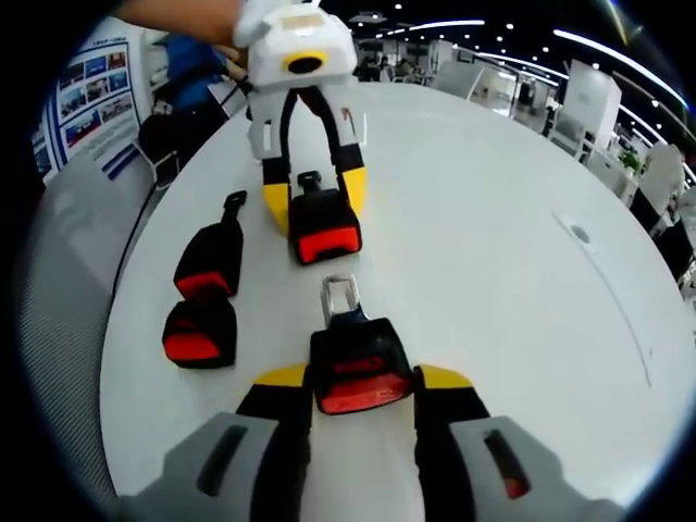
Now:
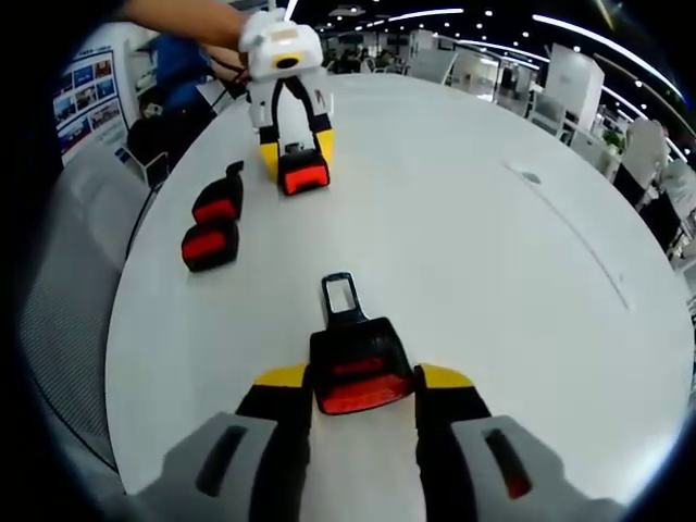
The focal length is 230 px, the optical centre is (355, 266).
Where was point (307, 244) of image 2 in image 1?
hidden
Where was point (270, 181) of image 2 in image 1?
[278, 233]
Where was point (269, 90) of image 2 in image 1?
[277, 105]
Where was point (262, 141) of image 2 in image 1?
[266, 181]
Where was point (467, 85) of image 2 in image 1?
[484, 99]
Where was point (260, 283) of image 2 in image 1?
hidden
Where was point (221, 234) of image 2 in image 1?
[211, 339]
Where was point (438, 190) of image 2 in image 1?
[494, 265]
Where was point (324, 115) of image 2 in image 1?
[354, 146]
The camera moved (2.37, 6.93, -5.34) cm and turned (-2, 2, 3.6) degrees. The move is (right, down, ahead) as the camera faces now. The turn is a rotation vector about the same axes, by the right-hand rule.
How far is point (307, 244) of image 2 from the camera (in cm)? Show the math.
In image 1: hidden, so can't triangulate
Estimated depth ≈ 19.1 cm
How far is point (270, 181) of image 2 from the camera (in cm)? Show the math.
In image 1: (278, 233)
Lens distortion: too large to triangulate
Estimated depth ≈ 25.8 cm
